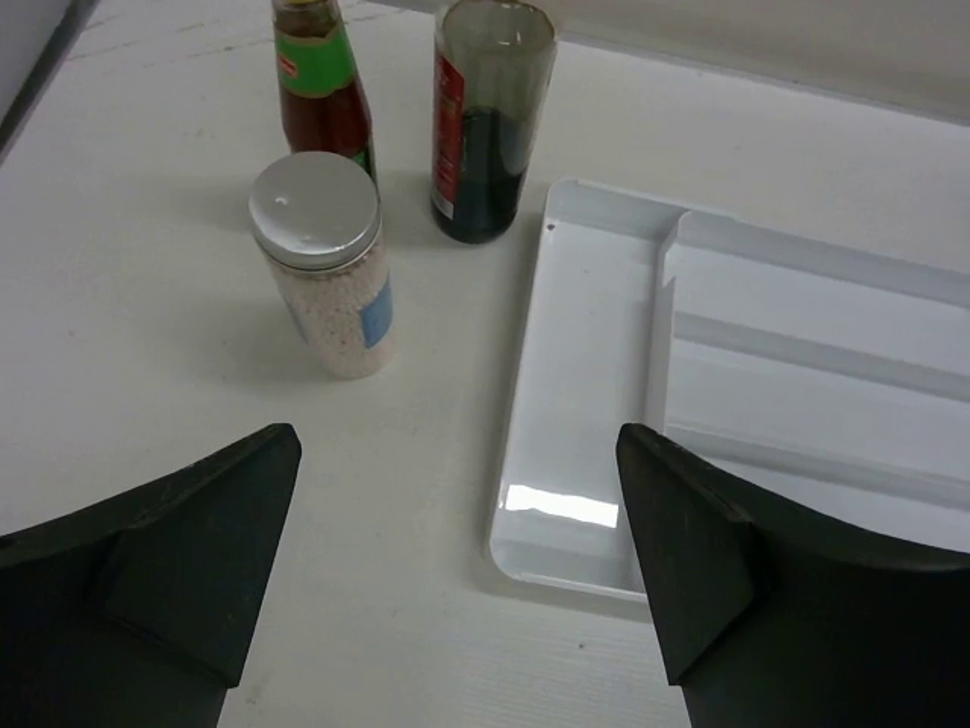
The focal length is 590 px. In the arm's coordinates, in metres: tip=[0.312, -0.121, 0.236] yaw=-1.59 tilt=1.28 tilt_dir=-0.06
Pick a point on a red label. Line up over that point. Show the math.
Red label: at (449, 84)
Going straight down, the gripper lands at: (422, 544)
Gap right in the picture ≈ 0.002 m
Gap up in the picture ≈ 0.217 m
Picture right, in the arm's axes = (cos(yaw), sin(yaw)) = (cos(-1.59), sin(-1.59)) = (-0.019, -1.000)
Picture up, in the arm's axes = (-sin(yaw), cos(yaw)) = (1.000, -0.019)
Move = gap right × picture right + gap up × picture up = 0.002 × (-0.019, -1.000) + 0.217 × (1.000, -0.019) = (0.217, -0.006) m
Target = tip + move = (0.312, -0.121) + (0.217, -0.006) = (0.529, -0.127) m
Length of the move = √(0.217² + (-0.006)²) = 0.217 m
Lined up already (within 0.02 m)? 0.217 ≥ 0.02, so no
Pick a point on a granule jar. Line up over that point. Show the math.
Granule jar: at (314, 205)
Going straight down, the gripper lands at: (422, 544)
Gap right in the picture ≈ -0.057 m
Gap up in the picture ≈ 0.127 m
Picture right, in the arm's axes = (cos(yaw), sin(yaw)) = (cos(-1.59), sin(-1.59)) = (-0.019, -1.000)
Picture up, in the arm's axes = (-sin(yaw), cos(yaw)) = (1.000, -0.019)
Move = gap right × picture right + gap up × picture up = -0.057 × (-0.019, -1.000) + 0.127 × (1.000, -0.019) = (0.128, 0.055) m
Target = tip + move = (0.312, -0.121) + (0.128, 0.055) = (0.440, -0.066) m
Length of the move = √(0.128² + 0.055²) = 0.139 m
Lined up already (within 0.02 m)? 0.139 ≥ 0.02, so no
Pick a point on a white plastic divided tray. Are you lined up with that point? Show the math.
White plastic divided tray: at (807, 363)
Going straight down, the gripper lands at: (422, 544)
Gap right in the picture ≈ 0.270 m
Gap up in the picture ≈ 0.125 m
Picture right, in the arm's axes = (cos(yaw), sin(yaw)) = (cos(-1.59), sin(-1.59)) = (-0.019, -1.000)
Picture up, in the arm's axes = (-sin(yaw), cos(yaw)) = (1.000, -0.019)
Move = gap right × picture right + gap up × picture up = 0.270 × (-0.019, -1.000) + 0.125 × (1.000, -0.019) = (0.120, -0.272) m
Target = tip + move = (0.312, -0.121) + (0.120, -0.272) = (0.432, -0.393) m
Length of the move = √(0.120² + (-0.272)²) = 0.297 m
Lined up (within 0.02 m)? 0.297 ≥ 0.02, so no
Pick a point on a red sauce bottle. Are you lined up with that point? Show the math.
Red sauce bottle: at (325, 106)
Going straight down, the gripper lands at: (422, 544)
Gap right in the picture ≈ -0.064 m
Gap up in the picture ≈ 0.213 m
Picture right, in the arm's axes = (cos(yaw), sin(yaw)) = (cos(-1.59), sin(-1.59)) = (-0.019, -1.000)
Picture up, in the arm's axes = (-sin(yaw), cos(yaw)) = (1.000, -0.019)
Move = gap right × picture right + gap up × picture up = -0.064 × (-0.019, -1.000) + 0.213 × (1.000, -0.019) = (0.214, 0.060) m
Target = tip + move = (0.312, -0.121) + (0.214, 0.060) = (0.526, -0.061) m
Length of the move = √(0.214² + 0.060²) = 0.222 m
Lined up (within 0.02 m)? 0.222 ≥ 0.02, so no
